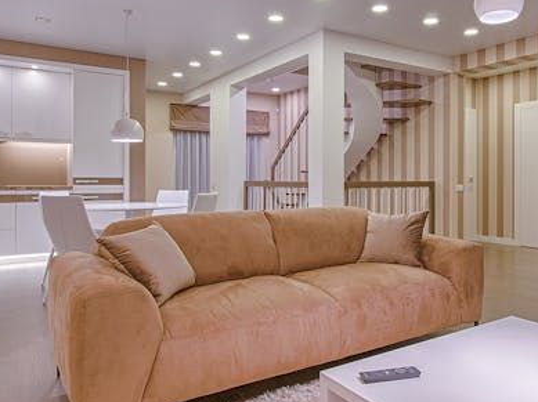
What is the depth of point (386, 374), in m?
1.489
